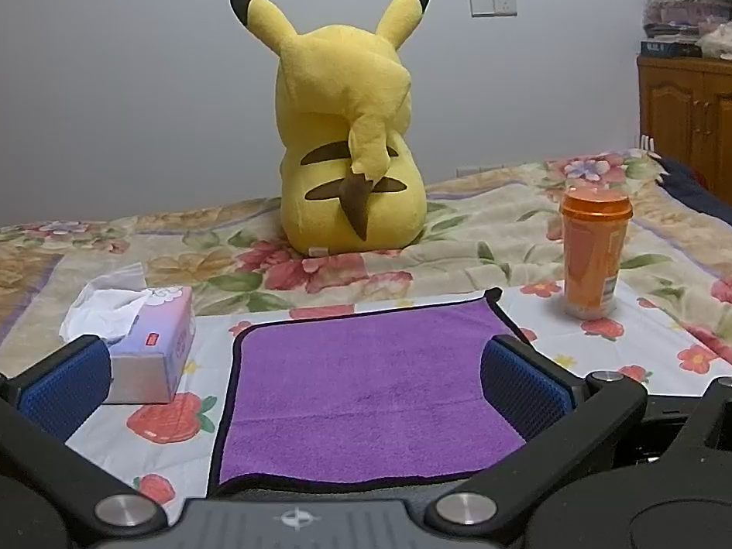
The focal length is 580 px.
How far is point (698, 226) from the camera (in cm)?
81.6
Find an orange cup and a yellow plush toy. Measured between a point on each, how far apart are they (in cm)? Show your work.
Orange cup: pixel (597, 214), depth ≈ 53.3 cm
Yellow plush toy: pixel (352, 186), depth ≈ 83.2 cm
Gap in the image plane ≈ 23.0 cm
Depth gap = 83.2 - 53.3 = 29.9 cm
Total distance = √(gap in the image plane² + depth gap²) = √(23.0² + 29.9²) = 37.7 cm
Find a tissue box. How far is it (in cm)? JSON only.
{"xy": [146, 361], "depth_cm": 48.7}
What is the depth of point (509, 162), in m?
1.939
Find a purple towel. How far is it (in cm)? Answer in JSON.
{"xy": [356, 399], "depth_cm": 47.8}
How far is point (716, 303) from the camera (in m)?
0.557
